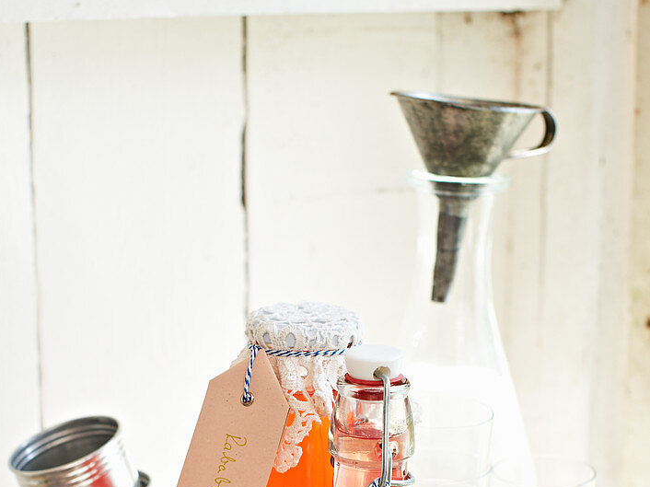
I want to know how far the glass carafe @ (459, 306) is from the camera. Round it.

85 cm.

